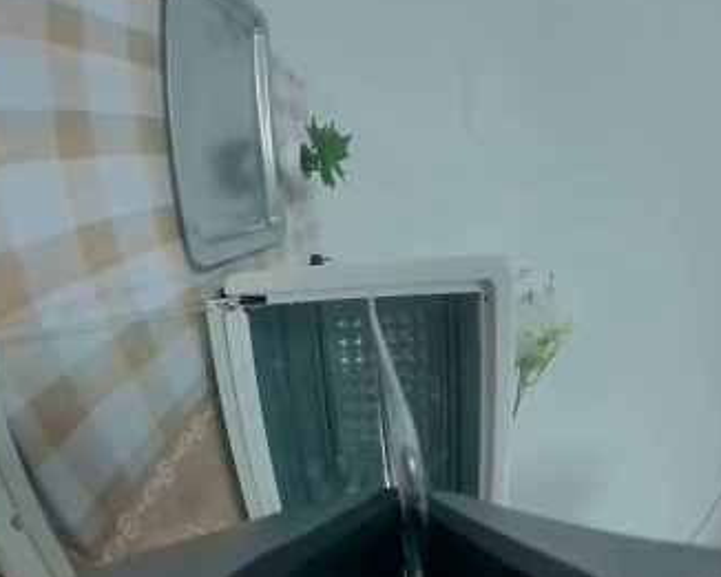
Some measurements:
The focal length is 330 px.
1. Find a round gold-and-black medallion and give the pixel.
No round gold-and-black medallion in view.
